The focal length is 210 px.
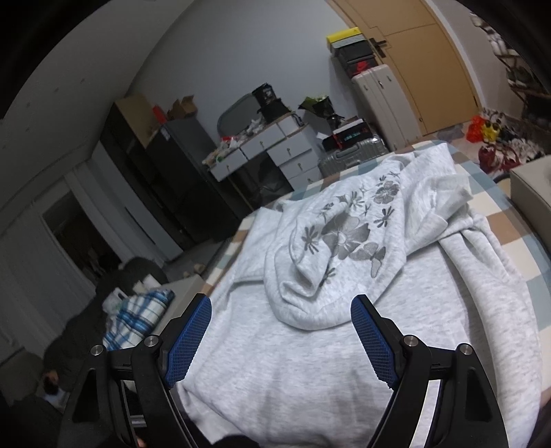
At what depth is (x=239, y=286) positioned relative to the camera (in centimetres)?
39.0

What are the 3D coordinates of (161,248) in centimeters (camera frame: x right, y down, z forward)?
(-167.5, 13.5, 262.6)

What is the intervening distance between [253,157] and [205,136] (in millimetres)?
810

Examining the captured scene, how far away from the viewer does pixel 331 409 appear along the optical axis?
5.51 inches

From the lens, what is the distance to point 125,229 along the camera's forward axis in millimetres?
2312

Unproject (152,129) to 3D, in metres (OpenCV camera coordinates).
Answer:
(-1.425, -1.204, 1.797)

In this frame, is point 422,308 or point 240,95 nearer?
point 422,308

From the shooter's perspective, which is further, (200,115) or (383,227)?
(200,115)

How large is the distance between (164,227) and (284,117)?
200.5 cm

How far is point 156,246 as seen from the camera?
2.622 meters

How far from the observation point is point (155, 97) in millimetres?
1811

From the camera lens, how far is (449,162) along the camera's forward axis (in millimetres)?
256

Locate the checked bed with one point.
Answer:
(510,227)

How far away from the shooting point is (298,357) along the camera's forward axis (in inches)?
8.30

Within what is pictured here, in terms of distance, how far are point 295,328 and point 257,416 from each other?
0.400ft

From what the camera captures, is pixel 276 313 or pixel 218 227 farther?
pixel 218 227

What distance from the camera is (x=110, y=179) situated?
6.793 ft

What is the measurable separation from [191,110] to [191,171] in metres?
0.722
